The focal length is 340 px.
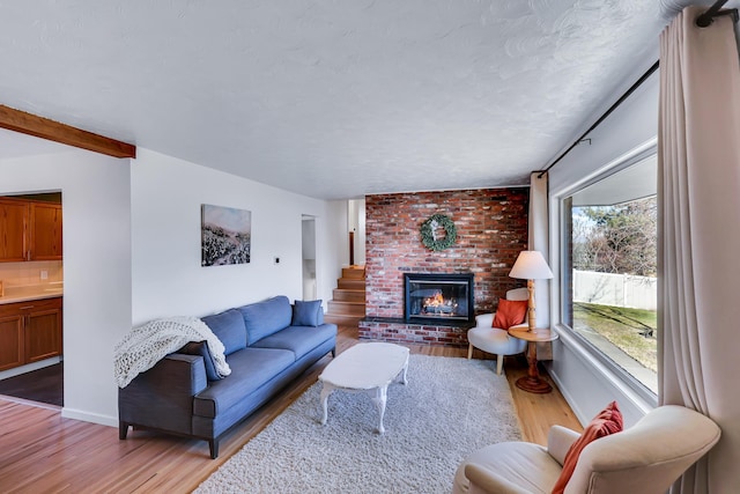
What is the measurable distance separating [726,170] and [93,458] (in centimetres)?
374

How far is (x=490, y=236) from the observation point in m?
5.03

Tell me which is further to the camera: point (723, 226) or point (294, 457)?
point (294, 457)

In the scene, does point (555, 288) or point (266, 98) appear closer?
point (266, 98)

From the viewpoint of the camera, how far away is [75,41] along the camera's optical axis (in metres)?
1.34

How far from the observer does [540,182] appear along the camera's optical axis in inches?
149

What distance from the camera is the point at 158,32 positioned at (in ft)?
4.24

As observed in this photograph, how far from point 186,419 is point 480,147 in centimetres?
309

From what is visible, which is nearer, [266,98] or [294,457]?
[266,98]

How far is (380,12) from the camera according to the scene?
3.93 feet

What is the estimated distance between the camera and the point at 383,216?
18.0 ft

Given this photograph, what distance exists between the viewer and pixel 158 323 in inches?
107

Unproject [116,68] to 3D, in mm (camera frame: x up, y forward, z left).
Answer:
(816, 1556, 1163)

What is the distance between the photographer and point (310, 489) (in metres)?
2.02

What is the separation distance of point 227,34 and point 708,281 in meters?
1.91

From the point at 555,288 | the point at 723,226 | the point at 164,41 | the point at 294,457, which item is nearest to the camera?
the point at 723,226

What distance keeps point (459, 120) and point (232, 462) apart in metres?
2.73

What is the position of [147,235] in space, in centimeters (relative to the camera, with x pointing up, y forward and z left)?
(10, 287, 188)

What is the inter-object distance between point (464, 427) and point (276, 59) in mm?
2801

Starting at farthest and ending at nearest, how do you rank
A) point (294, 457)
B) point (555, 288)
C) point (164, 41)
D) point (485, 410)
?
point (555, 288) → point (485, 410) → point (294, 457) → point (164, 41)

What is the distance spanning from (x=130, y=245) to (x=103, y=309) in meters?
0.61

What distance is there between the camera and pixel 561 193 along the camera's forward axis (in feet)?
10.9

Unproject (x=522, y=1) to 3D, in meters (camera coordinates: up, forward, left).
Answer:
(0.84, 1.16, -0.52)
